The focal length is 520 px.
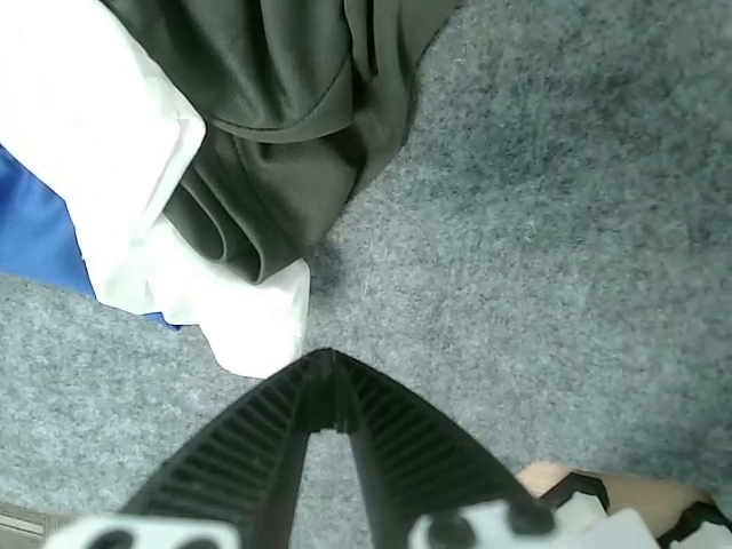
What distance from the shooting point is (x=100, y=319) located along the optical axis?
22.8cm

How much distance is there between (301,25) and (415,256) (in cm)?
9.3

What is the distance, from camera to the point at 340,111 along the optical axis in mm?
169

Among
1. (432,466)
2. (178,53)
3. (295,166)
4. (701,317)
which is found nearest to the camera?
(432,466)

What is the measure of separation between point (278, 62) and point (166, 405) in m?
0.16

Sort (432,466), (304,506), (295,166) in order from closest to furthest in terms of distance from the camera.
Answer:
(432,466), (295,166), (304,506)

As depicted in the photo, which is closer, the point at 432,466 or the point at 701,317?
the point at 432,466

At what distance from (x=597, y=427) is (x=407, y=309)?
0.09m

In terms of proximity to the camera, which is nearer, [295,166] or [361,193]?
[295,166]

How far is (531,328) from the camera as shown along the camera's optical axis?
20.7cm

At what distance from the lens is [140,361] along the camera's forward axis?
232 millimetres

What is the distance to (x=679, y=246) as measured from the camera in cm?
19.5

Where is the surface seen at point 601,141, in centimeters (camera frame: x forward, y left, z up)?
(18.7, -8.6, 4.9)

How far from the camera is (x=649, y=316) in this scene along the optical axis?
202mm

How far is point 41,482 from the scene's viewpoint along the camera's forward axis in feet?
0.82

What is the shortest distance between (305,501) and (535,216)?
0.16 metres

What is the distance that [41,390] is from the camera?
9.39 inches

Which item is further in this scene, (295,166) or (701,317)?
(701,317)

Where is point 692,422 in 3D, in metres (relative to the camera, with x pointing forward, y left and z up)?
(0.208, -0.132, -0.059)

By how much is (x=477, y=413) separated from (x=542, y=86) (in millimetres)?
132

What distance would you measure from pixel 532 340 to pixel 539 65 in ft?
0.34

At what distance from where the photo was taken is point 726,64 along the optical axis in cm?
17.7

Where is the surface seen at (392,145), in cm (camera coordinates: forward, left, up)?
(18.8, -1.0, 4.7)
